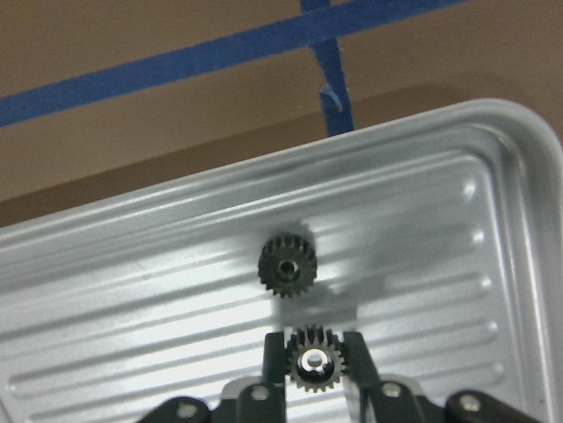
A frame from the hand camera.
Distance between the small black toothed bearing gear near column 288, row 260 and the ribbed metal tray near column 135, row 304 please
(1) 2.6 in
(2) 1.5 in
1
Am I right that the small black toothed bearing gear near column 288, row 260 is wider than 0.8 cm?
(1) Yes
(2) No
1
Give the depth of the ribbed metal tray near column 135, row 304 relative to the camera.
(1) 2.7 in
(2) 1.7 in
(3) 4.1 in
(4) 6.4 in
4
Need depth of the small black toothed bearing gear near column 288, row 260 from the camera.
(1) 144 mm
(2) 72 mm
1
